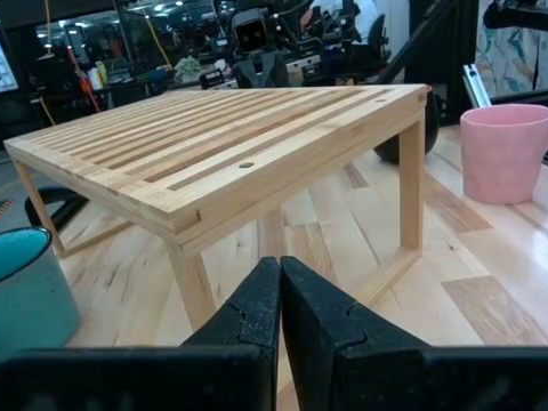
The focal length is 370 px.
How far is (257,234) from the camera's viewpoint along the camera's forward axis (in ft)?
1.504

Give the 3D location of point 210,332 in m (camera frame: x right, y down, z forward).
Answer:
(-0.011, 0.022, 0.062)

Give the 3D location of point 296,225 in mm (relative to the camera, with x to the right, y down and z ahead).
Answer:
(26, 25, 465)

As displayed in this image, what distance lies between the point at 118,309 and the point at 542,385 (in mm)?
395

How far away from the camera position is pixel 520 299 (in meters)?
0.309

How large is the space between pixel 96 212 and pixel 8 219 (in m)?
2.463

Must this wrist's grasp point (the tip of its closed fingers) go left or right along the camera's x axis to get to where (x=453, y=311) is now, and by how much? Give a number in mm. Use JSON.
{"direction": "right", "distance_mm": 142}

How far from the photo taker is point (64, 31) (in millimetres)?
3313

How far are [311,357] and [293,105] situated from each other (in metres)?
0.290

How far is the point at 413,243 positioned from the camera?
364 mm

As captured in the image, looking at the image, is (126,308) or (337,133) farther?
(126,308)

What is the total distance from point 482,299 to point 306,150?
20.2cm

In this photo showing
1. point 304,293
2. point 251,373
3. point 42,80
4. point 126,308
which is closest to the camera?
point 251,373

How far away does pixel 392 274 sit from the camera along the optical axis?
0.345 meters

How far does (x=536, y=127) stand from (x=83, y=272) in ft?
1.753

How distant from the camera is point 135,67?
11.276 feet

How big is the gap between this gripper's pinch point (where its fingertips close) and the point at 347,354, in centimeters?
5.4

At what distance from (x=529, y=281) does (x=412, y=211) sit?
0.108 metres

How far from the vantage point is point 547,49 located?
3.047 m

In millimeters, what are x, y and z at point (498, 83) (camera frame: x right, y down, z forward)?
(2092, -1139, 3632)

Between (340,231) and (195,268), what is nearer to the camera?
(195,268)

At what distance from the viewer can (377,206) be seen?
48.1 cm

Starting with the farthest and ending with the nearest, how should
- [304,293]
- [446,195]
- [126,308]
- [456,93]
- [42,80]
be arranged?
[42,80] → [456,93] → [446,195] → [126,308] → [304,293]

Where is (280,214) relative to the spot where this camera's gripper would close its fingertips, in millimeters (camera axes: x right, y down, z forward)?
(6, -8, 386)

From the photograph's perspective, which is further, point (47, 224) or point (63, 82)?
point (63, 82)

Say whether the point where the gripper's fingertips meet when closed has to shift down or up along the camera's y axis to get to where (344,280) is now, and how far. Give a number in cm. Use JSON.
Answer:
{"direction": "down", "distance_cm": 5.1}

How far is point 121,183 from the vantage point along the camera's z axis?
214mm
